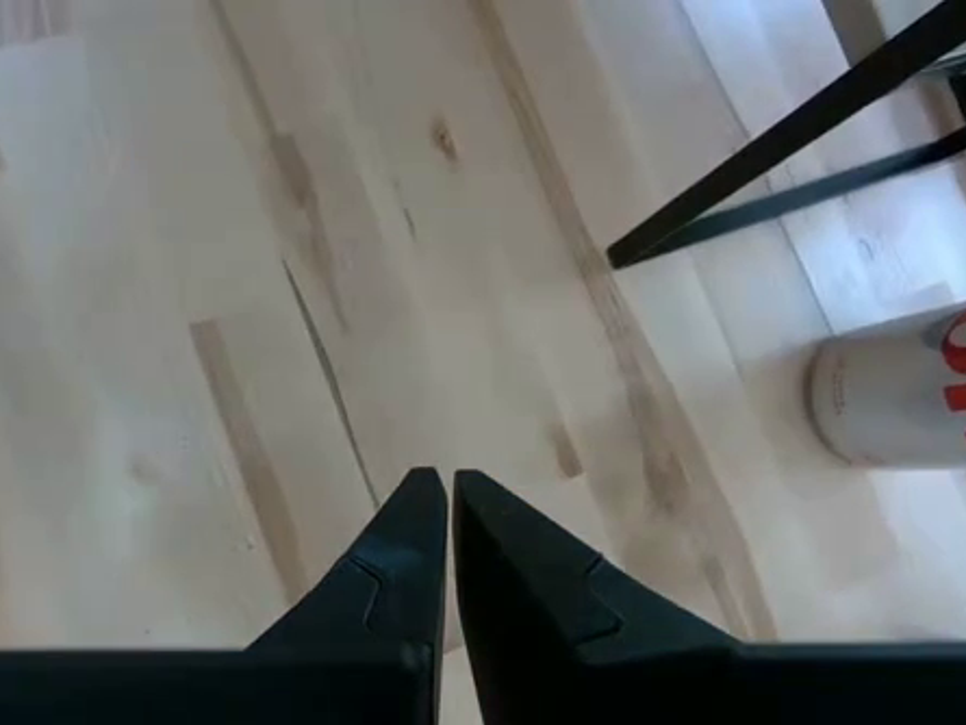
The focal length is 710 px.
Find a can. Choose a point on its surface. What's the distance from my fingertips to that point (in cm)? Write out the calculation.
Where the fingertips would meet: pixel (463, 504), depth: about 10.9 cm
Can: pixel (951, 387), depth: about 24.9 cm
Ahead = object depth - fingertip depth = 24.9 - 10.9 = 14.0 cm
Right of the fingertips: about 18.8 cm
Down from the fingertips: about -1.7 cm
Straight-line distance = sqrt(ahead^2 + right^2 + down^2) = sqrt(14.0^2 + 18.8^2 + (-1.7)^2) = 23.5 cm
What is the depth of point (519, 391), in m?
0.29
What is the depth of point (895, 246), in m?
0.34
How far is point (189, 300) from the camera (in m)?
0.28
